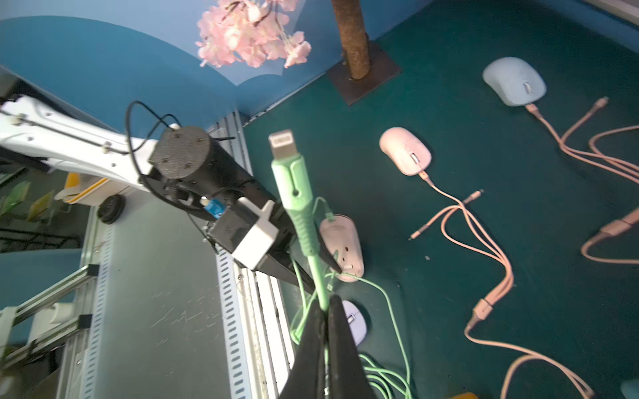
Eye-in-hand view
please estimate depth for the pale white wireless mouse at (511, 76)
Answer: Estimated at 40 centimetres.
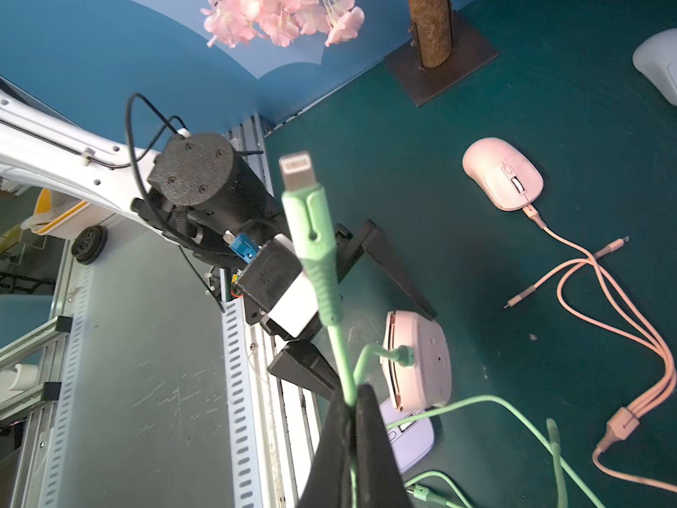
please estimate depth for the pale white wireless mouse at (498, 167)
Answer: Estimated at 38 centimetres.
